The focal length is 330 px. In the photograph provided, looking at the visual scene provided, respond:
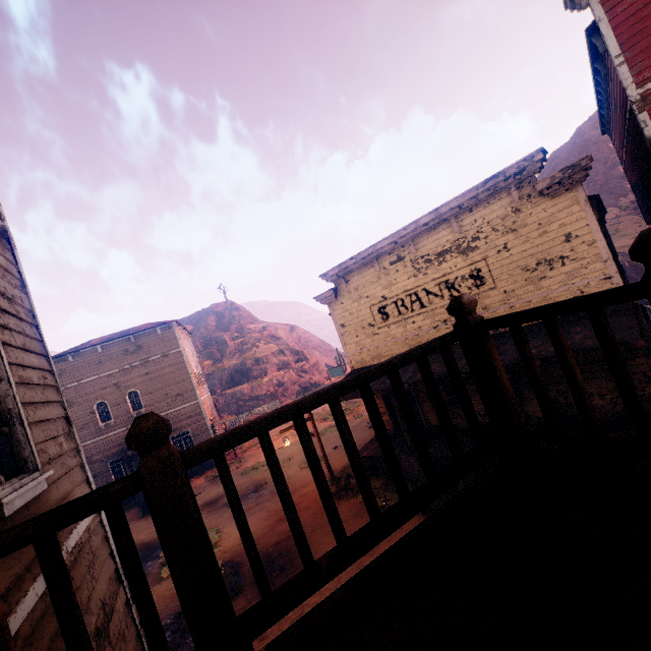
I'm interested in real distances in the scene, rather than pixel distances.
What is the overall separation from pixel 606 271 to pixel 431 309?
16.7 ft

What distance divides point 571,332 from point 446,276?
424 centimetres

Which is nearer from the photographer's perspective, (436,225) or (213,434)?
(436,225)

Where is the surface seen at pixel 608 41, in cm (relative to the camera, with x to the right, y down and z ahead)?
(694, -696, 797)

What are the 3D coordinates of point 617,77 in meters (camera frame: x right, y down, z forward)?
(7.62, -6.46, 8.48)

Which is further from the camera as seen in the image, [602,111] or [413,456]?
[602,111]

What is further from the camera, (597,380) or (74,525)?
(597,380)

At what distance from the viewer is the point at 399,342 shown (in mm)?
13477

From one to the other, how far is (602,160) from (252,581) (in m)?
57.3

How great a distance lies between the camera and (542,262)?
971cm

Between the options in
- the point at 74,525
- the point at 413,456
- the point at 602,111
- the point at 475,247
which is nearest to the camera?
the point at 74,525

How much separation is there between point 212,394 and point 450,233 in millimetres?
42204

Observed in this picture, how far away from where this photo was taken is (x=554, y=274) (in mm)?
9570

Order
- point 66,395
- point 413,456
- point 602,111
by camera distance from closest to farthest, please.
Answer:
1. point 413,456
2. point 602,111
3. point 66,395

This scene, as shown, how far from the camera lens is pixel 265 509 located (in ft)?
46.6

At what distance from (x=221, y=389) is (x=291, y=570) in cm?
3912

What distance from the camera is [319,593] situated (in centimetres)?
835

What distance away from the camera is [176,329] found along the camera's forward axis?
948 inches

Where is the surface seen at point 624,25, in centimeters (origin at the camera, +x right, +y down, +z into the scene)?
(713, -716, 778)

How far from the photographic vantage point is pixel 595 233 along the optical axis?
8781mm

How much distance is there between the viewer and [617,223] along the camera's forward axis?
32.4 m

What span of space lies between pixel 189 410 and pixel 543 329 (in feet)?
73.1

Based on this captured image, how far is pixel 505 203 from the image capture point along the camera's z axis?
10016 millimetres
